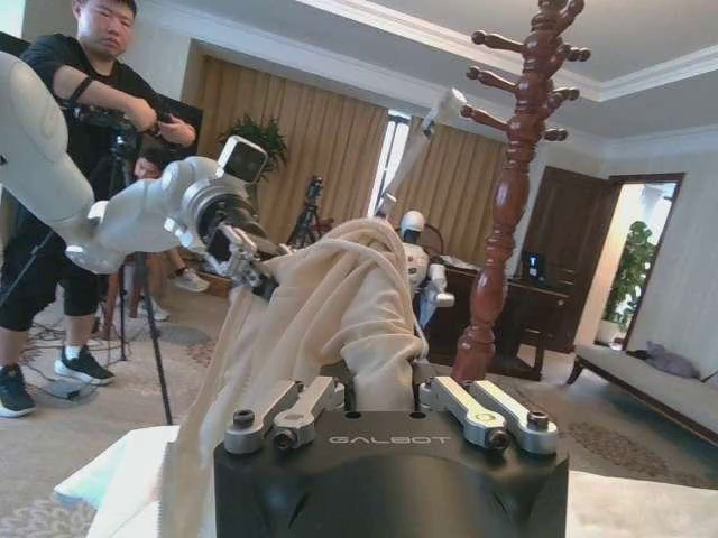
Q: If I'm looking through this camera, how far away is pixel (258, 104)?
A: ~4.85 meters
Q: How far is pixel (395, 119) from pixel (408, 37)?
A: ~1.81 meters
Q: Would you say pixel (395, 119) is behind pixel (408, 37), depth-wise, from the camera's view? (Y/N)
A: Y
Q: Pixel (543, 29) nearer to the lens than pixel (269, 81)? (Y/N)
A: Y
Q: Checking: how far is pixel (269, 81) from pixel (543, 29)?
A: ~4.40 meters
